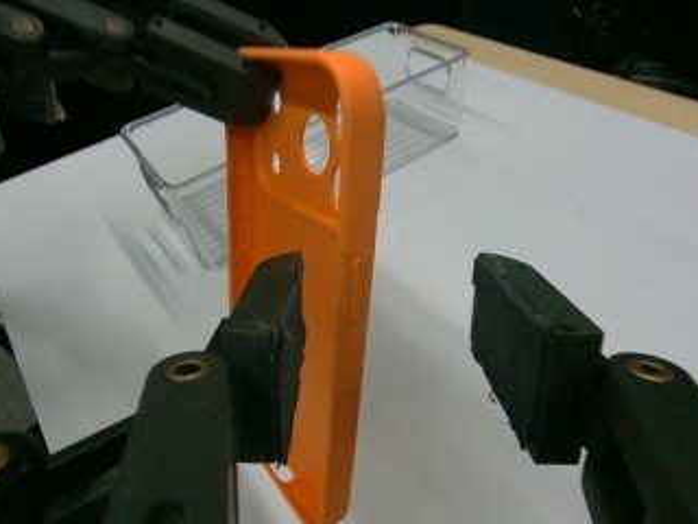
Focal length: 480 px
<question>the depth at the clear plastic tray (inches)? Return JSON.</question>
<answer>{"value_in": 15.9}</answer>
